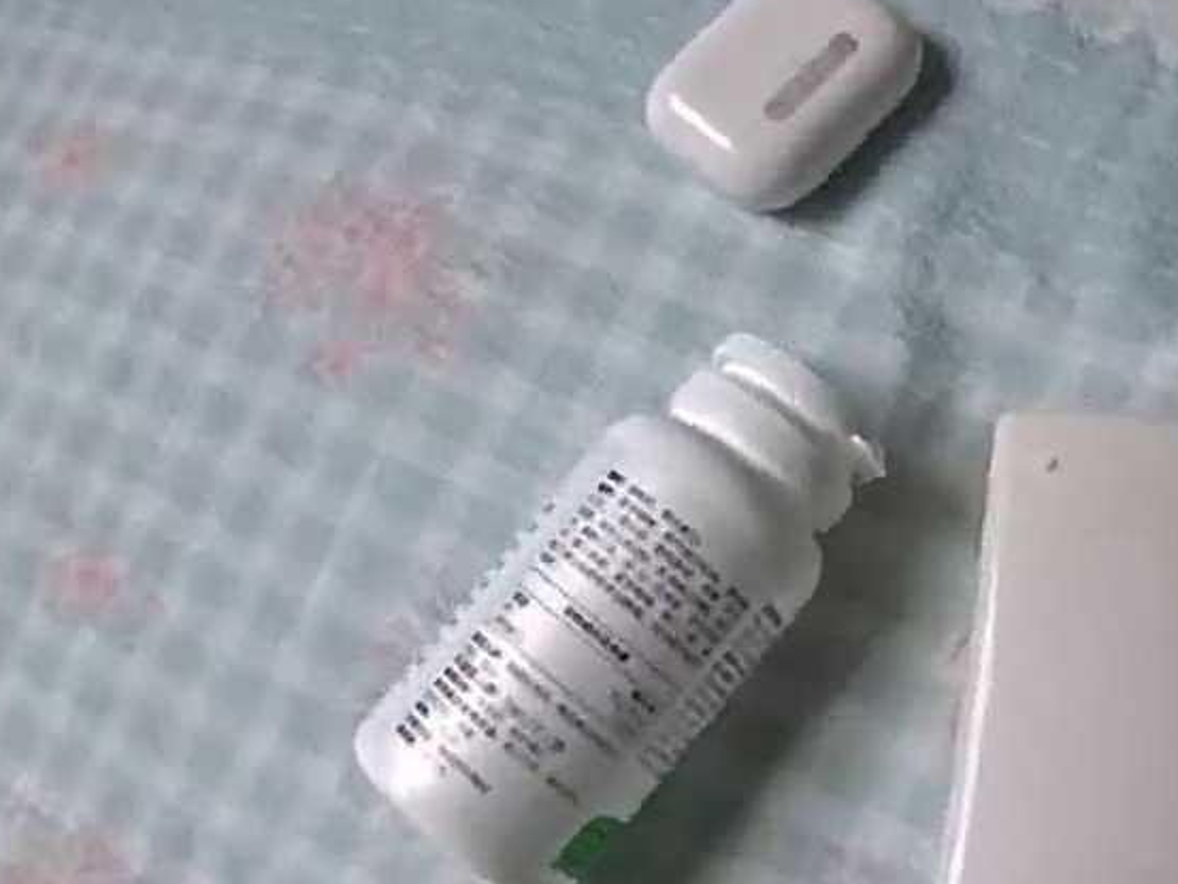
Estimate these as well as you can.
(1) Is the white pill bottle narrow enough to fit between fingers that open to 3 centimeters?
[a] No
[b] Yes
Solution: [a] No
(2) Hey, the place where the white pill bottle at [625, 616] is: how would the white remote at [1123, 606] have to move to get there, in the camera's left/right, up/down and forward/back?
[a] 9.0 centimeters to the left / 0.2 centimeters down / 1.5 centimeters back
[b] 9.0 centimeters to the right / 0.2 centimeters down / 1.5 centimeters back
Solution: [a] 9.0 centimeters to the left / 0.2 centimeters down / 1.5 centimeters back
